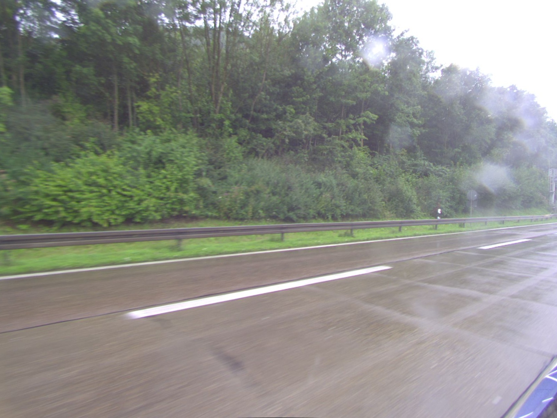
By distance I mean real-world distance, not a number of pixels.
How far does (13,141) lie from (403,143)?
37.4m

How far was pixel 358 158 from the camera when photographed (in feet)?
89.4

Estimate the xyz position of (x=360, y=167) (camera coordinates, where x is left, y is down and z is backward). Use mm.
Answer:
(-6383, -3141, -26941)

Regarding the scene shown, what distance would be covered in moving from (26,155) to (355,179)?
58.2ft

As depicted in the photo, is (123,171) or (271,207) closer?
(123,171)

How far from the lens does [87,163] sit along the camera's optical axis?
13041 millimetres

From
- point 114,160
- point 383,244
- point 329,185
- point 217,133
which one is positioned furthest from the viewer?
point 217,133

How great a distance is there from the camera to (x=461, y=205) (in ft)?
106

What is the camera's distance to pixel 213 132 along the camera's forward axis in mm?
23596

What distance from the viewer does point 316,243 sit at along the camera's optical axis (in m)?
13.1

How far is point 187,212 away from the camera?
15.6 meters

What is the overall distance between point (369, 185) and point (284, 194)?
28.5 feet

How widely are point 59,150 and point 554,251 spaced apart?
18.9 m

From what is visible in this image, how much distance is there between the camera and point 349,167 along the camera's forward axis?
2625 centimetres

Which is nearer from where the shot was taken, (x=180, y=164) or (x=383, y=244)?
(x=383, y=244)

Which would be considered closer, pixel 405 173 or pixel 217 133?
pixel 217 133

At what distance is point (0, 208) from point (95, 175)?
121 inches

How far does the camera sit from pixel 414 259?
31.7 feet

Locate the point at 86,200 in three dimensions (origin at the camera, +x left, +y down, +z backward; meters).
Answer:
(6.91, -0.28, -12.47)

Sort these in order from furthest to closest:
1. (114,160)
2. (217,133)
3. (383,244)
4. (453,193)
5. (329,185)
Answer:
1. (453,193)
2. (217,133)
3. (329,185)
4. (114,160)
5. (383,244)

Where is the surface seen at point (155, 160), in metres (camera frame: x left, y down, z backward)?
(5.58, -2.13, -15.71)

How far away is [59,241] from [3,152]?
671 cm

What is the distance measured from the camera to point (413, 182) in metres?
27.6
